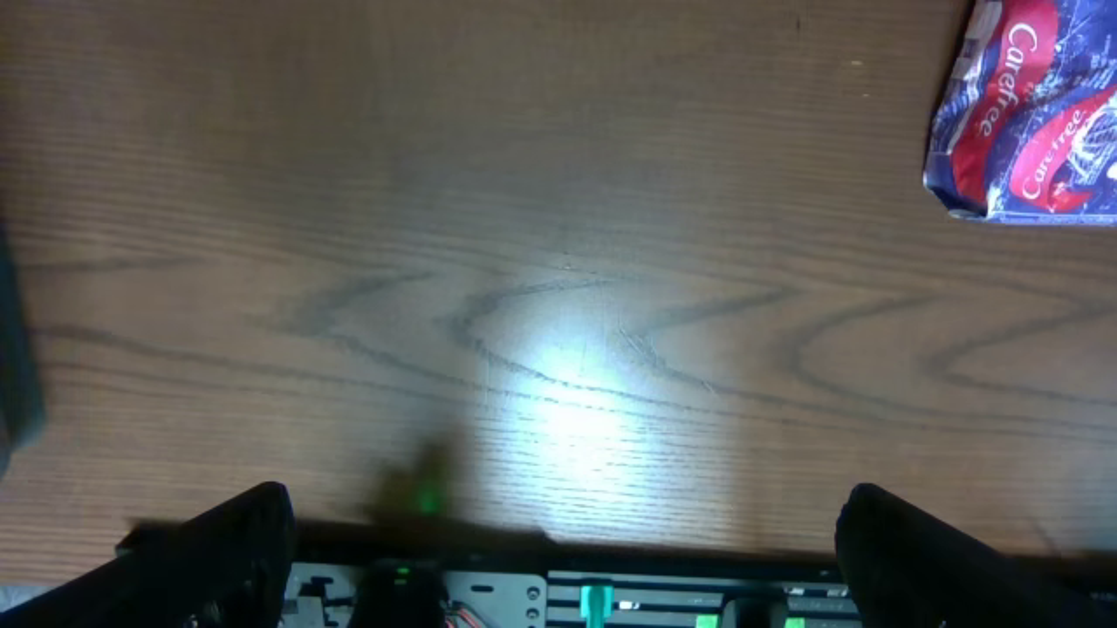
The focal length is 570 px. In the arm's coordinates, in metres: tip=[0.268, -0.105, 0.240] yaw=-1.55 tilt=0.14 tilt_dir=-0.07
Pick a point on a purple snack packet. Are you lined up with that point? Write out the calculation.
Purple snack packet: pixel (1021, 154)
Going straight down, the gripper lands at: (555, 238)
Error right in the picture ≈ 0.236 m
Error up in the picture ≈ 0.052 m
Picture right, in the arm's axes = (cos(yaw), sin(yaw)) = (cos(-1.55), sin(-1.55)) = (0.021, -1.000)
Picture up, in the arm's axes = (-sin(yaw), cos(yaw)) = (1.000, 0.021)
Move = error right * picture right + error up * picture up = 0.236 * (0.021, -1.000) + 0.052 * (1.000, 0.021) = (0.057, -0.235) m
New position = tip + move = (0.268, -0.105) + (0.057, -0.235) = (0.325, -0.340) m
Distance to move = sqrt(0.057^2 + (-0.235)^2) = 0.242 m
Lined up (within 0.02 m)? 0.242 >= 0.02, so no
